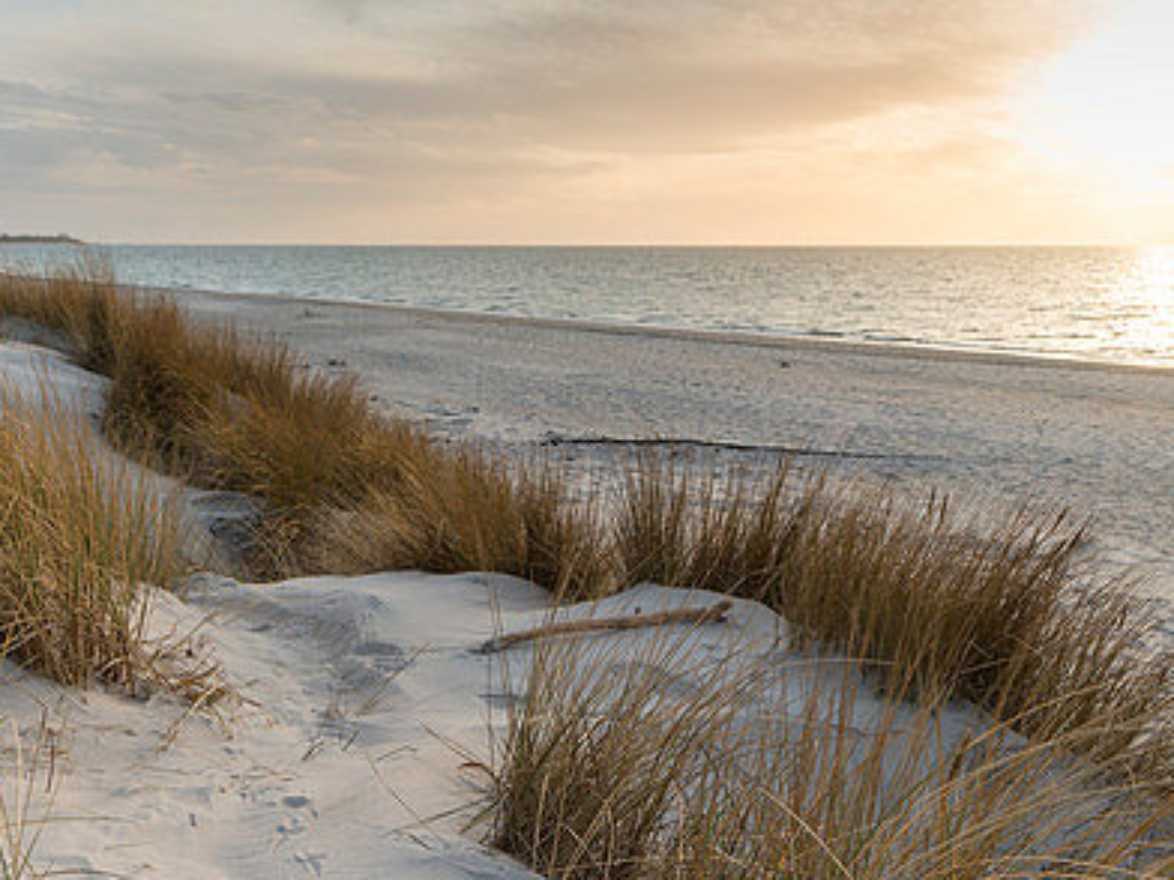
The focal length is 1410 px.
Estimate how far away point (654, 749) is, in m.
3.16
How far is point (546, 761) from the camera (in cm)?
319.5
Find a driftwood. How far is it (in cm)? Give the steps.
Position in the image: (609, 624)
Endpoints: (477, 648), (735, 603)
Size in pixels = sqrt((735 - 477)**2 + (648 - 603)**2) = 262 px
Physical size ~ 80.0 cm
Distance = focal length * physical size / size in pixels = 1410 * 80.0 / 262 = 430.5 cm
